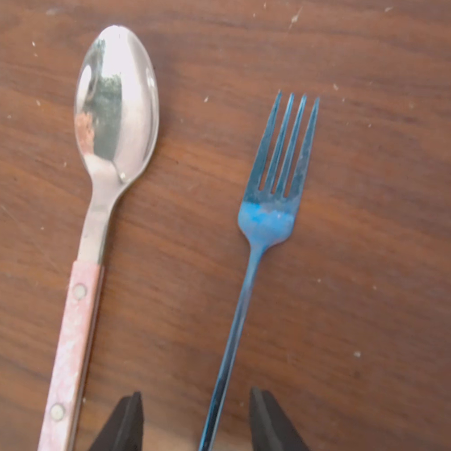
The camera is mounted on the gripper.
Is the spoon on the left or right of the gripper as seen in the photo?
Left
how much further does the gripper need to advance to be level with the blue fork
5.5 cm
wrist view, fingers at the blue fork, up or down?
Up
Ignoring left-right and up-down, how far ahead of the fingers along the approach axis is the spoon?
7.7 cm
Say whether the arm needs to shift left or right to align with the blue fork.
Right
